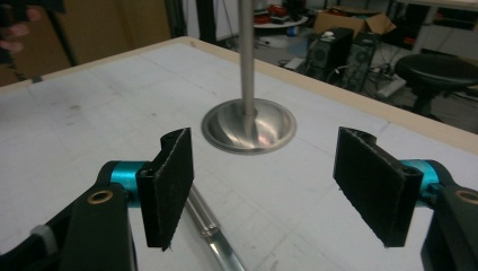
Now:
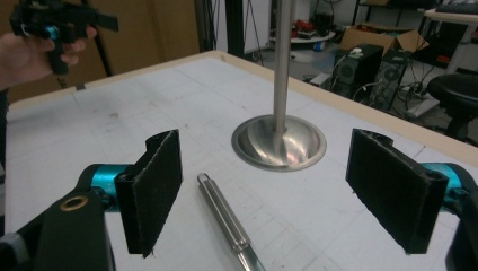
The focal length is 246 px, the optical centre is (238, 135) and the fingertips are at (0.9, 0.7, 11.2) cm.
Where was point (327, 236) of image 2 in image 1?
[297, 214]
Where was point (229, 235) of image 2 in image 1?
[198, 220]
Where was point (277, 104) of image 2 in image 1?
[245, 86]
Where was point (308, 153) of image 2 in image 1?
[279, 134]
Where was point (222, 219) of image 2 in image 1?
[191, 206]
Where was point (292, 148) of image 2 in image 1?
[263, 131]
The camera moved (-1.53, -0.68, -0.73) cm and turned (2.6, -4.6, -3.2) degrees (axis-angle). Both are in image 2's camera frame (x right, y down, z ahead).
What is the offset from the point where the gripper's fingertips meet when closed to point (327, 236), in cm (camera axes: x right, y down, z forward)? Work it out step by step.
Same point in image 1: (297, 214)
Lens distortion: small
Corrected for the turn = (297, 214) rotated by (-2.6, 4.6, 3.2) degrees = (314, 232)
Shift in x = 314 - 327 = -13 px
Pixels from centre = 314 - 238 = 76 px
Depth = (focal length × move right - pixels from centre × move ahead) / shift = (246 × (-1.53) - 76 × (-0.73)) / (-13) = (-376.38 - (-55.48)) / (-13) = -320.9 / (-13) = 24.7 cm
Right of the camera = (x - centre x) × depth / focal length = (327 - 238) × 24.7 / 246 = 8.9 cm
Down from the camera = (y - centre y) × depth / focal length = (236 - 135) × 24.7 / 246 = 10.1 cm
From the fingertips = (right, down, depth) - fingertips = (8.9, 10.1, 24.7) - (0.9, 0.7, 11.2) = (8.0, 9.4, 13.5) cm
Is that point where the fingertips would close? no
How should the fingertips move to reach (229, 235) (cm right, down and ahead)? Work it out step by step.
Same point in image 1: (198, 220)
Lens distortion: small
Corrected for the turn = (198, 220) rotated by (-2.6, 4.6, 3.2) degrees = (213, 230)
Shift in x = 213 - 229 = -16 px
Pixels from centre = 213 - 238 = -25 px
Depth = (focal length × move right - pixels from centre × move ahead) / shift = (246 × (-1.53) - (-25) × (-0.73)) / (-16) = (-376.38 - 18.25) / (-16) = -394.63 / (-16) = 24.7 cm
Right of the camera = (x - centre x) × depth / focal length = (229 - 238) × 24.7 / 246 = -0.9 cm
Down from the camera = (y - centre y) × depth / focal length = (235 - 135) × 24.7 / 246 = 10.0 cm
From the fingertips = (right, down, depth) - fingertips = (-0.9, 10.0, 24.7) - (0.9, 0.7, 11.2) = (-1.8, 9.3, 13.5) cm
Is that point where the fingertips would close? no
